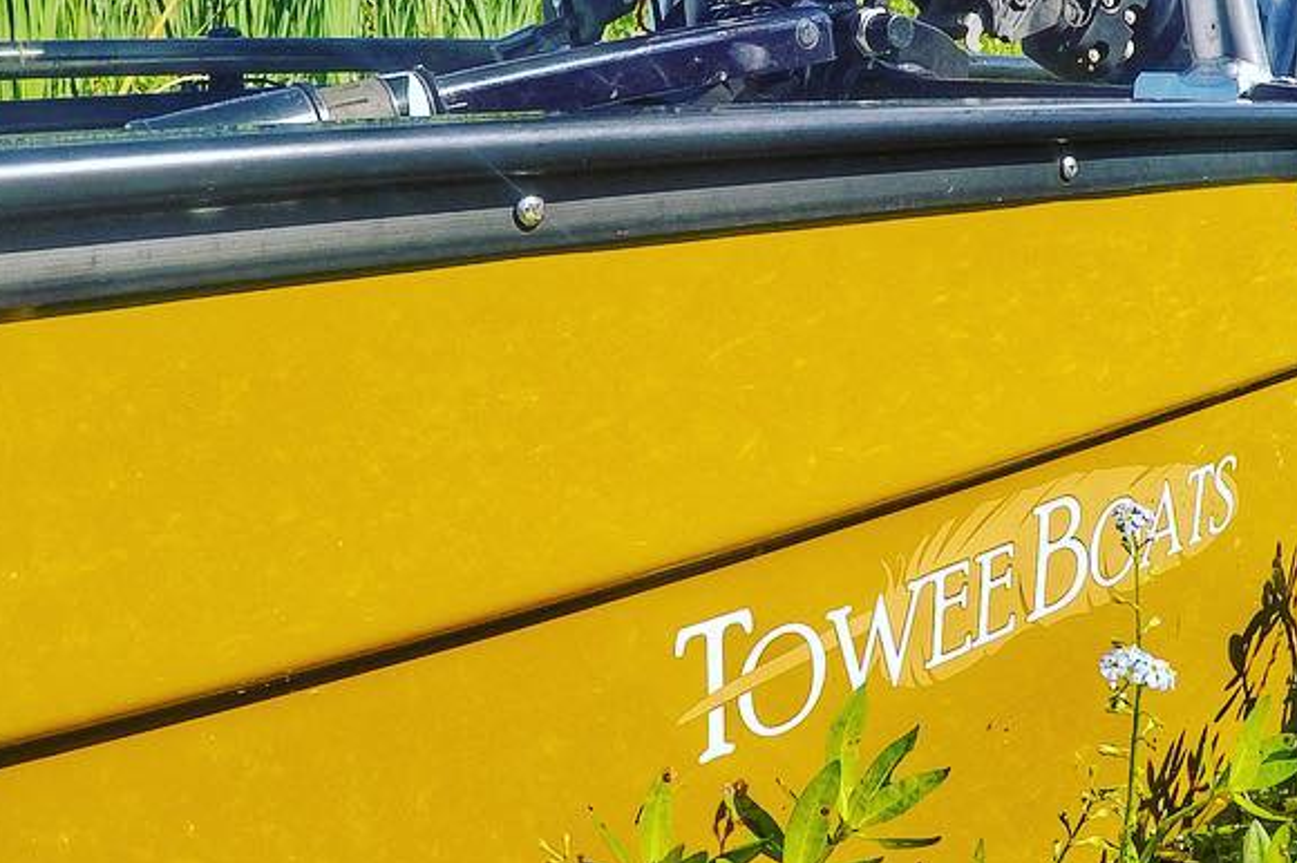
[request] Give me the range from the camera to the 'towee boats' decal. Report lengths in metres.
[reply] 1.48 meters.
